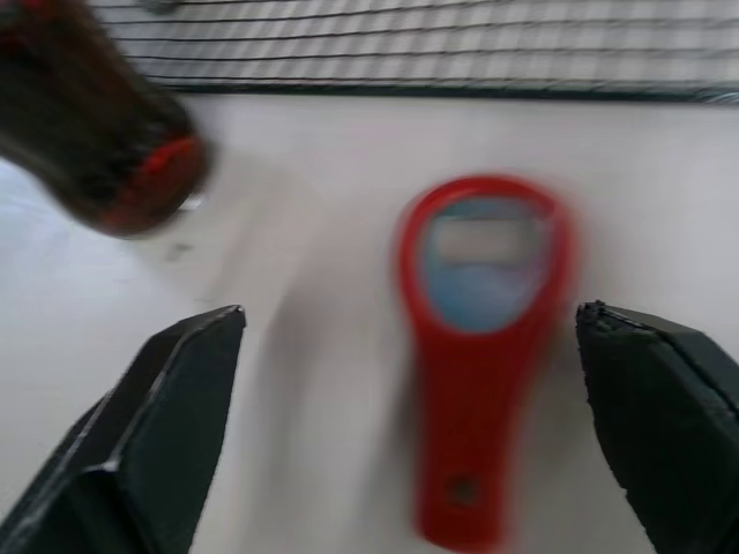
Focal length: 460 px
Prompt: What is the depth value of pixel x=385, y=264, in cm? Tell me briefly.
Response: The camera is separated from pixel x=385, y=264 by 12.1 cm.

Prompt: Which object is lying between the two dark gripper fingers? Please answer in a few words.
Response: A red opener-like tool

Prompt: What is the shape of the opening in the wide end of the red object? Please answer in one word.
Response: Oval

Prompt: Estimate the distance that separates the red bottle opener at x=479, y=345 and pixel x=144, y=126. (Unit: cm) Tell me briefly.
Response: From the red bottle opener at x=479, y=345 to pixel x=144, y=126 it is 11.8 cm.

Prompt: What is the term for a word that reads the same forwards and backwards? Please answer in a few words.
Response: A palindrome

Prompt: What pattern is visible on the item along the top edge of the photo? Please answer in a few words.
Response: A grid-like mesh

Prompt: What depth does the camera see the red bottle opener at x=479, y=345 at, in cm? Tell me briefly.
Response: In this image, the depth of the red bottle opener at x=479, y=345 is roughly 10.2 cm.

